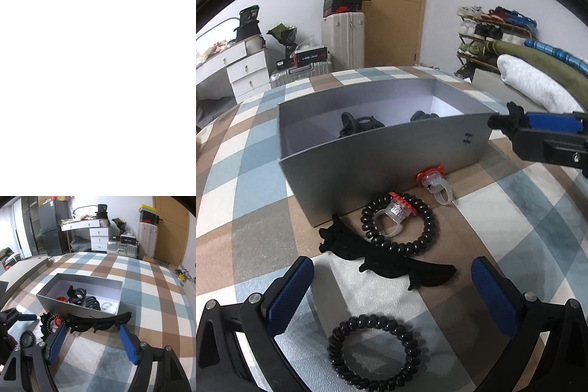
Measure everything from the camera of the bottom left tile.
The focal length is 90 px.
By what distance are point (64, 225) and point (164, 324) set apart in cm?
207.7

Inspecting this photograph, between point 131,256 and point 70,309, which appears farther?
point 131,256

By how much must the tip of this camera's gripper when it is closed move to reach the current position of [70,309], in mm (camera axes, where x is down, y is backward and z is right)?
(-19, -31, -42)

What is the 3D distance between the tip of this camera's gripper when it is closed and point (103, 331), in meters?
0.070

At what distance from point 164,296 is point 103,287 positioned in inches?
8.58

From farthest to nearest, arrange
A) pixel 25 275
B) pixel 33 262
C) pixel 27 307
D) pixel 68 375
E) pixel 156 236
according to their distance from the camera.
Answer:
1. pixel 156 236
2. pixel 33 262
3. pixel 25 275
4. pixel 27 307
5. pixel 68 375

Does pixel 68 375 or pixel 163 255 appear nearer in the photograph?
pixel 68 375

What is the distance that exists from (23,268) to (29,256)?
2.741 m

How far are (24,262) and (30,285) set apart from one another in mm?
319

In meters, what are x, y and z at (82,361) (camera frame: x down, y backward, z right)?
(0.124, -0.138, -0.028)

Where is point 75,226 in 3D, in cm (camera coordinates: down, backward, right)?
(-127.6, -138.0, -39.4)

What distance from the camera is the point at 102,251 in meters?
1.657

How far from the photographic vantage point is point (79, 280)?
241 millimetres

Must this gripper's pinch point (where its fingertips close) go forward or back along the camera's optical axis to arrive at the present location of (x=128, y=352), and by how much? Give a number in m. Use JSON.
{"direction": "back", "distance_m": 0.051}

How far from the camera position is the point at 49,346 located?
0.063 m

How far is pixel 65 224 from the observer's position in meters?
1.386

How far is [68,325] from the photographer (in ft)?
0.375

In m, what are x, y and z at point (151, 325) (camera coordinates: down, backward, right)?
(0.074, -0.187, 0.132)

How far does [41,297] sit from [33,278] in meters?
0.263

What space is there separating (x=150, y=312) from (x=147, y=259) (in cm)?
128.8

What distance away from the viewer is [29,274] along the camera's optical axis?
34.0 cm

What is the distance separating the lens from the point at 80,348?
0.157 meters

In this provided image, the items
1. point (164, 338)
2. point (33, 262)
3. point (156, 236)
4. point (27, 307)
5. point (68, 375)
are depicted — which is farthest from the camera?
point (156, 236)

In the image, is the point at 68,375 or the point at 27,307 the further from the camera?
the point at 27,307

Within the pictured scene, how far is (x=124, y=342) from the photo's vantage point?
90 millimetres

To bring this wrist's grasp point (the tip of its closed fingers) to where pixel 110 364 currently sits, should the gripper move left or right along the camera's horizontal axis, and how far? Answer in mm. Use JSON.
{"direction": "right", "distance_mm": 30}

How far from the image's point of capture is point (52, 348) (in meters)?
0.063
